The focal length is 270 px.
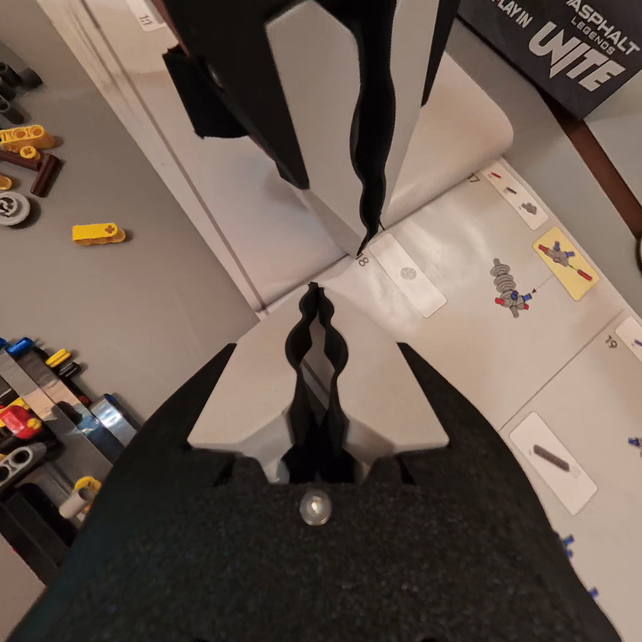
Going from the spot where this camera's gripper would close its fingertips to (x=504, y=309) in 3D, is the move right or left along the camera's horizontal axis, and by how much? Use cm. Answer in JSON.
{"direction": "right", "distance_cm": 11.1}

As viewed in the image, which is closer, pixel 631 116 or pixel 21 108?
pixel 21 108

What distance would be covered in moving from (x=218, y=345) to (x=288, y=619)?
4.83 inches

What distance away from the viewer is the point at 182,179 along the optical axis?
6.11 inches

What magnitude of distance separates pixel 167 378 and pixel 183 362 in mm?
11

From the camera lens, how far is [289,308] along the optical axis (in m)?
0.115

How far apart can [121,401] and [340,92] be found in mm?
161

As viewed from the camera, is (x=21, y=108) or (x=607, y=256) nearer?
(x=21, y=108)

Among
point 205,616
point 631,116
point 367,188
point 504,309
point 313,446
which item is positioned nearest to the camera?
point 205,616

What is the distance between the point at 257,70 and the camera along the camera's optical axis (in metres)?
0.063

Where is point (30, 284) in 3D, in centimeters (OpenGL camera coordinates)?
(-15.1, 1.9, -14.0)

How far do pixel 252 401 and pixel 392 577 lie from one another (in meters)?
0.048

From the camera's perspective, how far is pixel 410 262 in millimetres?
161

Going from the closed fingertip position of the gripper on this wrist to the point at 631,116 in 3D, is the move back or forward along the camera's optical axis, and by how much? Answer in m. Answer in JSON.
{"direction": "forward", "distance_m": 0.051}

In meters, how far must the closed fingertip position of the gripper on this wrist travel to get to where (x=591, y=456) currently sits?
0.181

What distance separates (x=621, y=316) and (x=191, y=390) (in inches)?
9.82

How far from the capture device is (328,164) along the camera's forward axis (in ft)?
0.299

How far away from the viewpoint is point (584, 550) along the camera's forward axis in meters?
0.145

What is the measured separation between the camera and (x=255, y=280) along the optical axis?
149mm

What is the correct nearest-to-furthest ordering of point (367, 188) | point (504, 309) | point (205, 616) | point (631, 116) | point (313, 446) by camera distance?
point (205, 616)
point (367, 188)
point (313, 446)
point (504, 309)
point (631, 116)

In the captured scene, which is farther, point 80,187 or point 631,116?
point 631,116

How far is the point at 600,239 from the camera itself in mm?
183

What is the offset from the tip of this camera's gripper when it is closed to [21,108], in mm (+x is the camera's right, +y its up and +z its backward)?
(-171, 107, -2)

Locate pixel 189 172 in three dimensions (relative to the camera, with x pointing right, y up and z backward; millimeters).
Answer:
(-76, 86, -155)

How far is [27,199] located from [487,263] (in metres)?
0.265

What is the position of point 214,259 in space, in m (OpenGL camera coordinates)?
(-0.061, 0.035, -0.153)

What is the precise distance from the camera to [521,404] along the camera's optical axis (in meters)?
0.154
